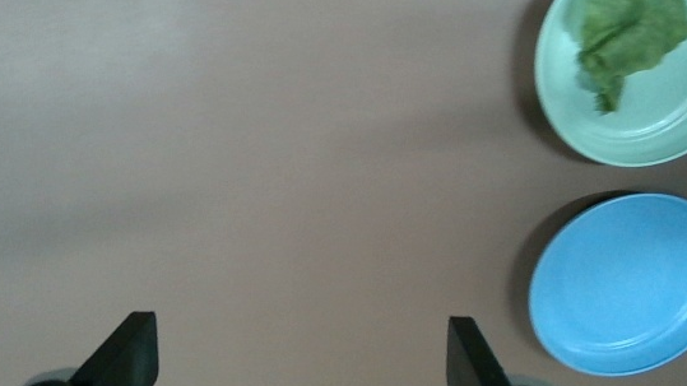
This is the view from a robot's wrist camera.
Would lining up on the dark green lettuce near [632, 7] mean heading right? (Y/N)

Y.

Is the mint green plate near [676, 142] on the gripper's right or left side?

Right.

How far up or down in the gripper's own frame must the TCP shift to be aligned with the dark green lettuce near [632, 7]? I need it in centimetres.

16.3 centimetres up.

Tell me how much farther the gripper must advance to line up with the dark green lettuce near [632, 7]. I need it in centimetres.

26.1 centimetres.

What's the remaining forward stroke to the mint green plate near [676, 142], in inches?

11.3 inches.

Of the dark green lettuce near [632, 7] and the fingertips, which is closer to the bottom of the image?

The fingertips.

